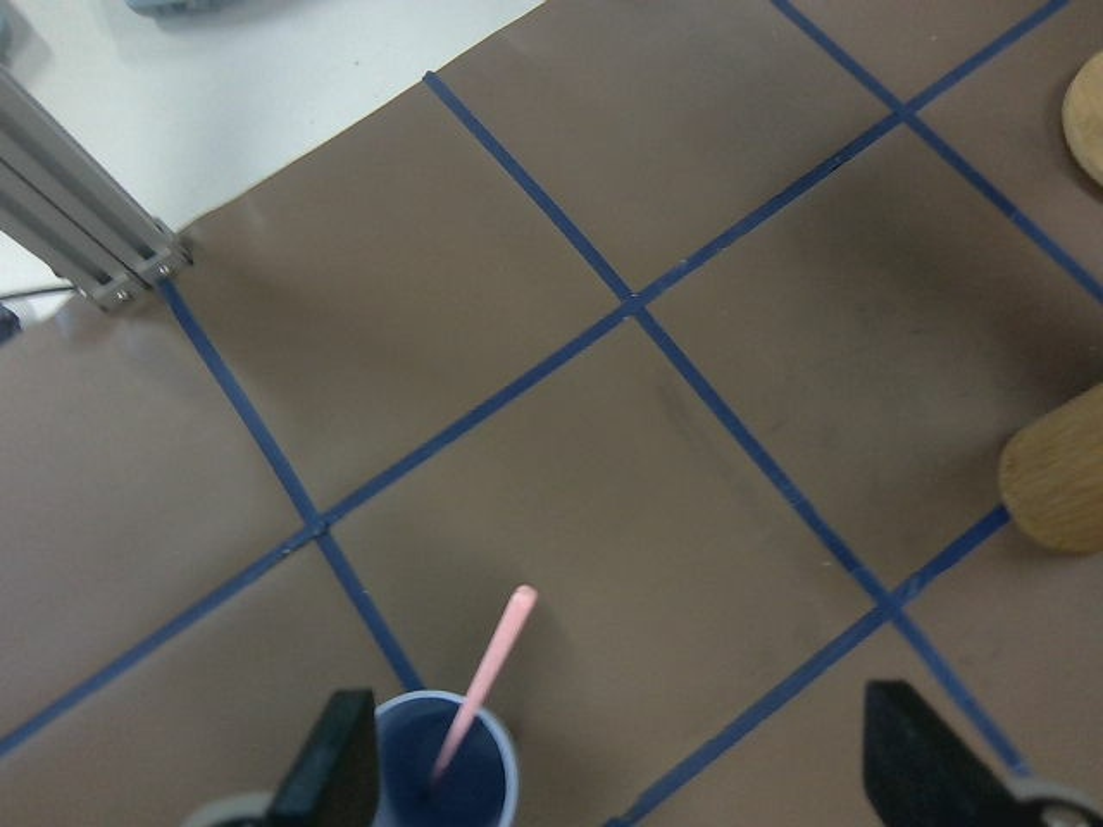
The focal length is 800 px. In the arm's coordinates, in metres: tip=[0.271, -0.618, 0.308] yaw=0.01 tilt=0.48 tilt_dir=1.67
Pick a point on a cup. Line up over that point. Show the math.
Cup: pixel (476, 793)
Going straight down, the gripper lands at: (611, 711)
Gap right in the image ~ -0.073 m
Gap up in the image ~ -0.039 m
Image right, in the arm's axes = (cos(yaw), sin(yaw)) = (cos(0.01), sin(0.01)) = (1.000, 0.010)
Image up, in the arm's axes = (-sin(yaw), cos(yaw)) = (-0.010, 1.000)
Move = gap right * image right + gap up * image up = -0.073 * (1.000, 0.010) + (-0.039) * (-0.010, 1.000) = (-0.073, -0.040) m
Target = tip + move = (0.271, -0.618) + (-0.073, -0.040) = (0.198, -0.658) m
Distance to move = sqrt((-0.073)**2 + (-0.040)**2) = 0.083 m
Already lined up (within 0.02 m)? 0.083 >= 0.02, so no
